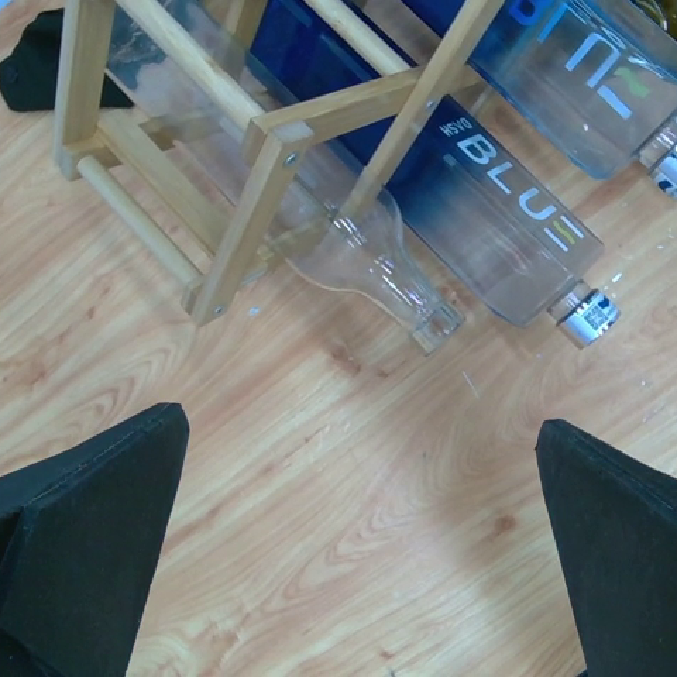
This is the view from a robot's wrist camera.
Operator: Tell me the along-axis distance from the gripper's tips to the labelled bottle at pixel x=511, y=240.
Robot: 19.9 centimetres
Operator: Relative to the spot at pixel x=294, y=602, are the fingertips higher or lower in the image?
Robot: higher
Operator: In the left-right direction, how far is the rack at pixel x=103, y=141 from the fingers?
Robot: left 14.4 centimetres
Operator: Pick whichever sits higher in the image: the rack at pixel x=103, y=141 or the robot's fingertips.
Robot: the rack at pixel x=103, y=141
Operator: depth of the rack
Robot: 33.0 centimetres
